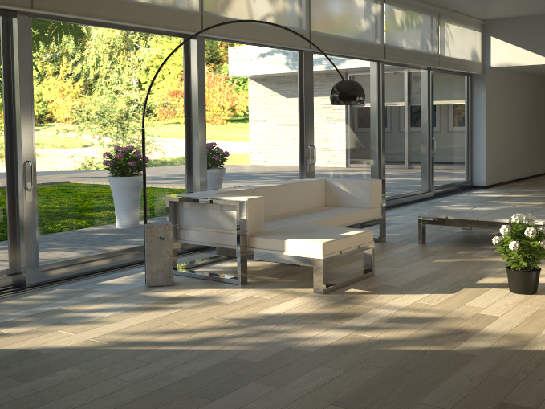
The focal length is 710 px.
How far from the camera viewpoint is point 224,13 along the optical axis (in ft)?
22.7

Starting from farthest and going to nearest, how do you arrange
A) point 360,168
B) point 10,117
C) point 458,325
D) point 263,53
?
point 360,168 > point 263,53 > point 10,117 > point 458,325

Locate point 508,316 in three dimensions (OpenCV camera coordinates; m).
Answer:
(1.48, 0.70, 4.50)

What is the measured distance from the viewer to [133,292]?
209 inches

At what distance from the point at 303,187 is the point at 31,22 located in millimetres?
2977

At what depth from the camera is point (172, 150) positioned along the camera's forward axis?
668cm

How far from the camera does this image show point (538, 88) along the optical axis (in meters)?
15.5

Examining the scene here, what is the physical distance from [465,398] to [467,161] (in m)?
10.3

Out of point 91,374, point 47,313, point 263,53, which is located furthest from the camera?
point 263,53

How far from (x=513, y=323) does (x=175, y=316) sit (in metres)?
2.09

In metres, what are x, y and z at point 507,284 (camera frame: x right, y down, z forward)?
(1.76, 0.60, 5.35)

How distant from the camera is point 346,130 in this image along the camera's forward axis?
9090 mm

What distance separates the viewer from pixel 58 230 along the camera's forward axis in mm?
5696

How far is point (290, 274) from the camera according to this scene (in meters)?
5.84

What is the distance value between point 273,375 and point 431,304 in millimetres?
1678

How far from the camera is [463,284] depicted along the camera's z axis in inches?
212

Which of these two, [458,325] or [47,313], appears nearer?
[458,325]

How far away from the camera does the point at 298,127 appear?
8196mm

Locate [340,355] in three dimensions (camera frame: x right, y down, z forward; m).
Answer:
(0.36, 0.79, 3.79)

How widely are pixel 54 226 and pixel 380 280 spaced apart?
2603 mm

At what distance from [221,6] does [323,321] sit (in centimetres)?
370

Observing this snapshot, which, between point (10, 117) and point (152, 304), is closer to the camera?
point (152, 304)

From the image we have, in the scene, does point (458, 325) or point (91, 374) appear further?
point (458, 325)
